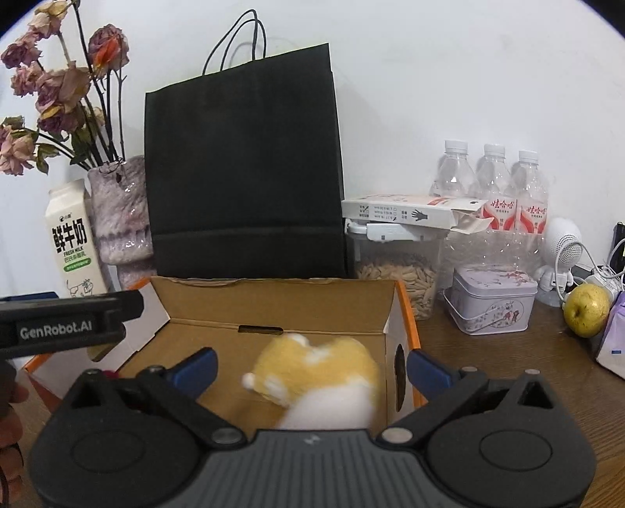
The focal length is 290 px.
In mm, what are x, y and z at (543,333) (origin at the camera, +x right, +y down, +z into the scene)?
(294, 67, 280)

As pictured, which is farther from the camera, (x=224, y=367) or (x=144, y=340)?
(x=144, y=340)

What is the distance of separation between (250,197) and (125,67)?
415mm

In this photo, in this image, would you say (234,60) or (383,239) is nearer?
(383,239)

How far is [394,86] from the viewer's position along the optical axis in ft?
1.070

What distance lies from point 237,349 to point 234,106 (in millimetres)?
273

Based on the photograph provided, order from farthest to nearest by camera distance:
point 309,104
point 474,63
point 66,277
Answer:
point 66,277
point 474,63
point 309,104

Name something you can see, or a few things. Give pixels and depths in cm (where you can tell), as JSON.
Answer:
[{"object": "tin", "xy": [492, 300], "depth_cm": 28.4}, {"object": "pear", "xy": [586, 309]}, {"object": "seed jar", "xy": [402, 274]}]

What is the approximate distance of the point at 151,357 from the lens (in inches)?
11.78

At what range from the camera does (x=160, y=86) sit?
0.355 metres

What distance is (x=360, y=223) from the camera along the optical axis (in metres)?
0.308

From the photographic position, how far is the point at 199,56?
331 millimetres

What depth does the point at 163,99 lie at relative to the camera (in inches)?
10.78

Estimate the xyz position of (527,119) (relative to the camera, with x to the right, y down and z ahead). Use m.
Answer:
(0.328, -0.249, 0.302)

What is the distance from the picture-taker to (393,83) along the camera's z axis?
1.063 ft

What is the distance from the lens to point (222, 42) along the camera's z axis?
320 millimetres

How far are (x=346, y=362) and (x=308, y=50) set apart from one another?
29.0 cm

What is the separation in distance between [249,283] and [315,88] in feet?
0.732
